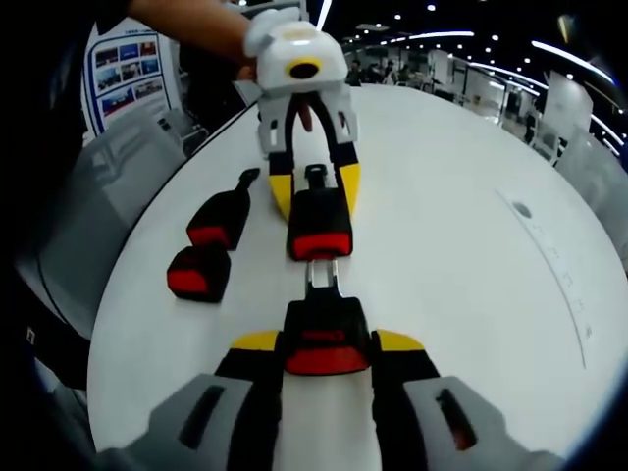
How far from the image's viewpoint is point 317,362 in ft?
0.32

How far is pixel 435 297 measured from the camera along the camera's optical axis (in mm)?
139

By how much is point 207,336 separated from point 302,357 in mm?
84

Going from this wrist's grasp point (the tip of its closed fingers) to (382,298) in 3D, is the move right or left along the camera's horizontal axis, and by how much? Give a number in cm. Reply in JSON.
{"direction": "right", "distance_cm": 4.1}

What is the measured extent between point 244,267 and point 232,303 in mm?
36

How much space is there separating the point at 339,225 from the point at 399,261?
6.1 cm

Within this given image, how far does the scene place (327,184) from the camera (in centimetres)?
24.6

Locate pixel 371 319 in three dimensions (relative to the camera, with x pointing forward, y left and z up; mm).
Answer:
(134, -35, -56)

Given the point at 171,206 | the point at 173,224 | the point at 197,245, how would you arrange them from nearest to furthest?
the point at 197,245 → the point at 173,224 → the point at 171,206

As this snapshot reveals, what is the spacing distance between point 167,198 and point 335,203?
0.953 ft

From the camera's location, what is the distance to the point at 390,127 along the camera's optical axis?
0.41 metres

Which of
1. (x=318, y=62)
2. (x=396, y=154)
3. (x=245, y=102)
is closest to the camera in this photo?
(x=318, y=62)

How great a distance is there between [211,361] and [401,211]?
222mm

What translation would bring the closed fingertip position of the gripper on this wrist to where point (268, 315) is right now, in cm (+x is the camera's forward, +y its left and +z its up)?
(1.5, 4.3, 0.6)

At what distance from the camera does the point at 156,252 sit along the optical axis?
191 millimetres

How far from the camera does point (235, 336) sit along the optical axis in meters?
0.13

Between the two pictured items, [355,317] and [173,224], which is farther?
[173,224]

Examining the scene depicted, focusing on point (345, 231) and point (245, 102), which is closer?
point (345, 231)

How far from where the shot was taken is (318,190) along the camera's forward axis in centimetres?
19.5

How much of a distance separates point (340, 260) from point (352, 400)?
0.11 metres

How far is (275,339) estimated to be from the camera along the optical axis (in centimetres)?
9.1

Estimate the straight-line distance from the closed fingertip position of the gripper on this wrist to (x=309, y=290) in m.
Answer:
0.03

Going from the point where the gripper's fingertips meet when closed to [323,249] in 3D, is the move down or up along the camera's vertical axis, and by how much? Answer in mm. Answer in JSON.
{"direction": "up", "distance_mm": 54}

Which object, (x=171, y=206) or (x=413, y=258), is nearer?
(x=413, y=258)

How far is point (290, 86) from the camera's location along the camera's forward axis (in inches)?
5.41

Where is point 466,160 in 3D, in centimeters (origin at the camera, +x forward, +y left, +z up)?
(29.7, -27.3, 14.8)

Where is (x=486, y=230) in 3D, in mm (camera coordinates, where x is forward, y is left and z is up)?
(181, -188, 11)
